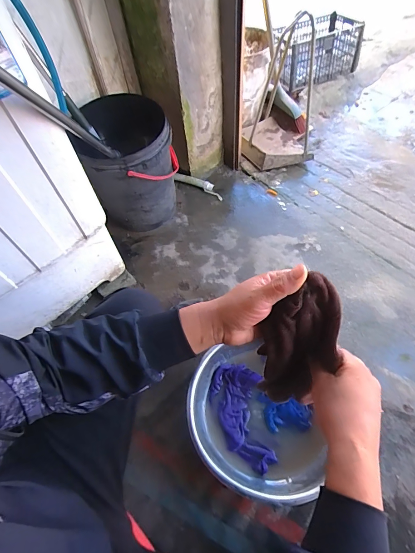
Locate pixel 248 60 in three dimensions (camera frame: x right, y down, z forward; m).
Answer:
(0.173, -0.911, 1.318)

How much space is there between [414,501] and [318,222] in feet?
3.046

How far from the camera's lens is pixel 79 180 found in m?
0.757

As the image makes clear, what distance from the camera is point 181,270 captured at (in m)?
1.174

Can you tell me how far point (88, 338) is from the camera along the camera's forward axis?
0.386m

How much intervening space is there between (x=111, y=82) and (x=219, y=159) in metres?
0.536

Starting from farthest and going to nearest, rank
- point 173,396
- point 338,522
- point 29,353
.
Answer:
1. point 173,396
2. point 29,353
3. point 338,522

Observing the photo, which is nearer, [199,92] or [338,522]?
[338,522]

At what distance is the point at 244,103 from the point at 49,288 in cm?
121.0

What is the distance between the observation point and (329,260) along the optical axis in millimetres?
1153

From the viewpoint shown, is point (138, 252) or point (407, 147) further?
point (407, 147)

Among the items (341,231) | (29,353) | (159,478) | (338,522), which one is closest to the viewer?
(338,522)

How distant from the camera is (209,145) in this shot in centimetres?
130.8

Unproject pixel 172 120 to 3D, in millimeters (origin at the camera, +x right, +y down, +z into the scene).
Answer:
(-133, -593, 1184)

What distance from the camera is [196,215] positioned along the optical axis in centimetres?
127.6

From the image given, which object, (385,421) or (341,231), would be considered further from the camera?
(341,231)

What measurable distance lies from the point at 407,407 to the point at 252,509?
510mm

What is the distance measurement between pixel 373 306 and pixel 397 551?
0.641 meters

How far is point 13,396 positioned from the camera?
32.4cm

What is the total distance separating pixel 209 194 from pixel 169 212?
220 mm

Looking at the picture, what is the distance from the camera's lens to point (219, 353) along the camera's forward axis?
3.017ft

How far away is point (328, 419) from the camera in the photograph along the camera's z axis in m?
0.349

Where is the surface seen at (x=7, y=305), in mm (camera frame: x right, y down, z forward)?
(-517, 74, 806)
